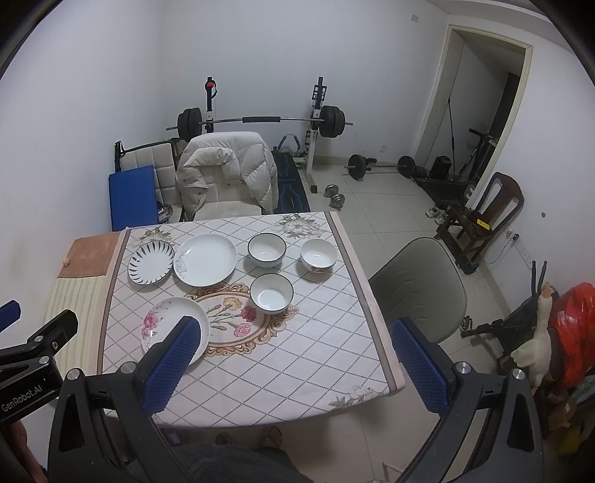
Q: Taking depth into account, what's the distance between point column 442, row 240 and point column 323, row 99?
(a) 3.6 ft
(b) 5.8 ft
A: (b) 5.8 ft
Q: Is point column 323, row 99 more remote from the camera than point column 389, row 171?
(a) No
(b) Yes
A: (a) No
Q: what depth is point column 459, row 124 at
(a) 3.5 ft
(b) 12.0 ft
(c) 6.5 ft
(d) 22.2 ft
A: (c) 6.5 ft
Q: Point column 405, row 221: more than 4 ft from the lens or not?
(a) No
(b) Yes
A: (b) Yes
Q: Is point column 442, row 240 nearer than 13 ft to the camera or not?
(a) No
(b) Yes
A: (b) Yes
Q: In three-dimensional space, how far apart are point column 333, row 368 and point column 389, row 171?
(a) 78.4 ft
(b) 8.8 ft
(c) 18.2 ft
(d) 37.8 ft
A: (b) 8.8 ft
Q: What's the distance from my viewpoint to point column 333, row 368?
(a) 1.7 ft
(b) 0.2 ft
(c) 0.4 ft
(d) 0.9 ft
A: (a) 1.7 ft
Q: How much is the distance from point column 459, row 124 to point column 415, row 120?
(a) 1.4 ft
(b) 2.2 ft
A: (b) 2.2 ft
